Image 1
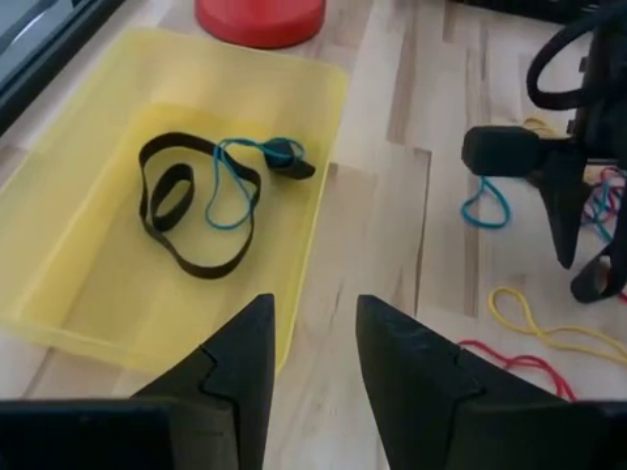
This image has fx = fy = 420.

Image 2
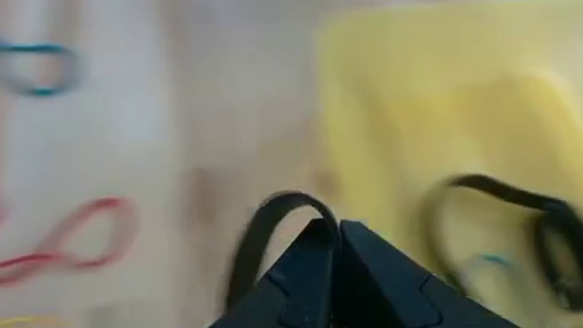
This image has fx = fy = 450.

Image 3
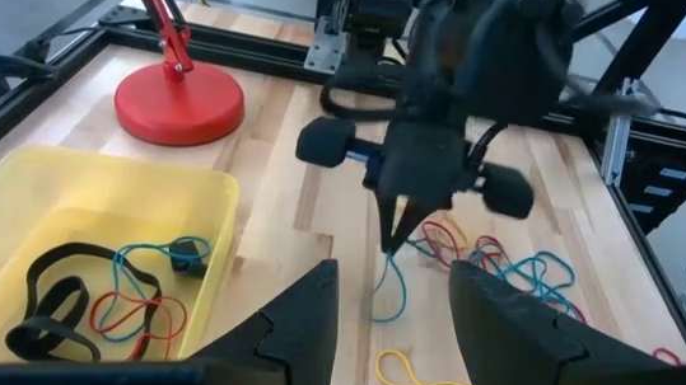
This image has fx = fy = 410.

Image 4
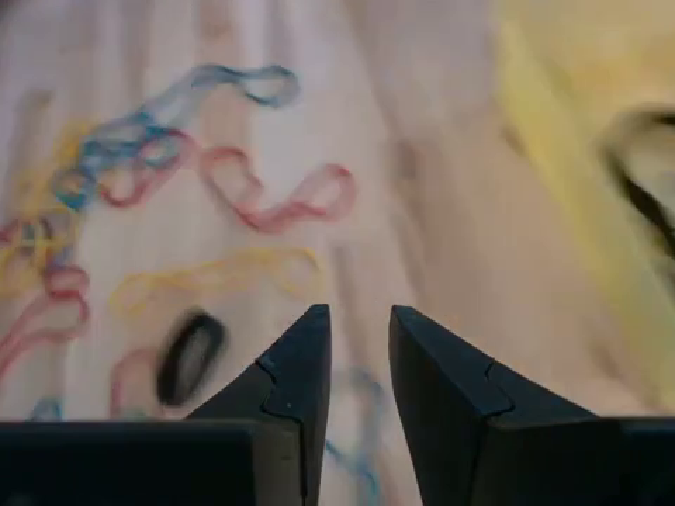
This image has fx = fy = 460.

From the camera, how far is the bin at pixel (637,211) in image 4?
0.257 metres
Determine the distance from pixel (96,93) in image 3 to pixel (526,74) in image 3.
0.509 metres
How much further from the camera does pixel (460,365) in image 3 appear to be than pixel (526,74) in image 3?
0.122 metres
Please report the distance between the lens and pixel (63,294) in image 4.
0.304 metres
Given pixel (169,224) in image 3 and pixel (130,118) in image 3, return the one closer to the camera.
Pixel (169,224) in image 3
